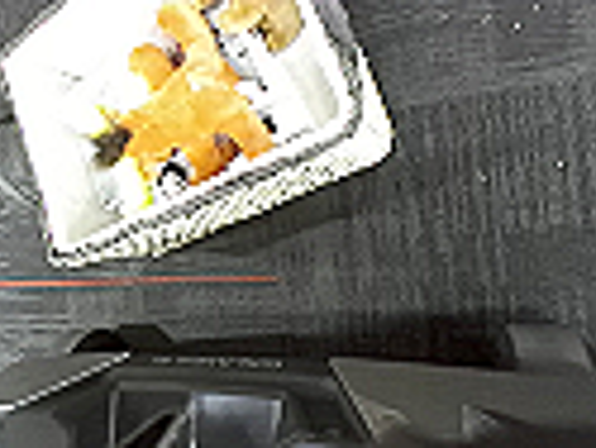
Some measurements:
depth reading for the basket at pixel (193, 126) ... 419mm.
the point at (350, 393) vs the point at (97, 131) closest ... The point at (350, 393).
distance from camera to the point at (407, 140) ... 504mm.
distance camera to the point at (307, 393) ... 332mm.
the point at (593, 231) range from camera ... 447mm.
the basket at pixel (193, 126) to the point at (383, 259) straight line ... 274mm.
